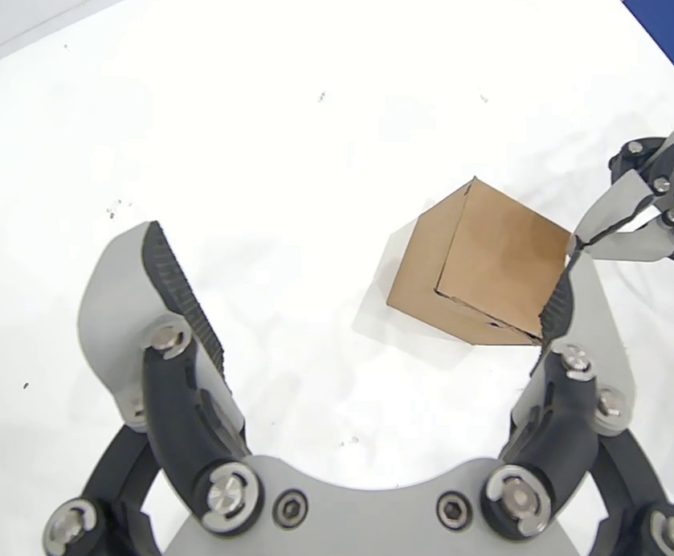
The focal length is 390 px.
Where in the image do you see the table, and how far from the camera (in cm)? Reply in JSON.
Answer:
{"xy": [271, 90], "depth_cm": 29.8}

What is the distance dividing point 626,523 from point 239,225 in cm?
25.6

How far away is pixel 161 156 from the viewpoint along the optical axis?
0.892 ft

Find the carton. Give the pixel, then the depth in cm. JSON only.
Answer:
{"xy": [488, 267], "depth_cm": 22.4}

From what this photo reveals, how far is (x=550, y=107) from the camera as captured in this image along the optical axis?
1.190 feet

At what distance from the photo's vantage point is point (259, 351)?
0.267 metres

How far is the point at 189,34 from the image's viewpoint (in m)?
0.289

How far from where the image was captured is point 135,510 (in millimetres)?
85

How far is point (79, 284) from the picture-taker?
250 millimetres

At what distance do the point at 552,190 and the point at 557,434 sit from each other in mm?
341

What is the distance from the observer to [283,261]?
280 millimetres

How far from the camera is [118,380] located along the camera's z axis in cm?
8.6

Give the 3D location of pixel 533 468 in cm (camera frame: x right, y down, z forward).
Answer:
(3.4, 3.3, 6.5)

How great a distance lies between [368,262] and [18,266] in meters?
0.225

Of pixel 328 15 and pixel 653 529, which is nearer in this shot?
pixel 653 529

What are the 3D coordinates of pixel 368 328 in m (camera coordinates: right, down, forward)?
(0.023, 0.037, 0.286)

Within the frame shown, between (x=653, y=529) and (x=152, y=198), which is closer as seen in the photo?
(x=653, y=529)

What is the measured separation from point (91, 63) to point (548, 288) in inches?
13.77

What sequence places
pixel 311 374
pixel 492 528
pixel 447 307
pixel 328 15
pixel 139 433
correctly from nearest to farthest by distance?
pixel 492 528 < pixel 139 433 < pixel 447 307 < pixel 311 374 < pixel 328 15
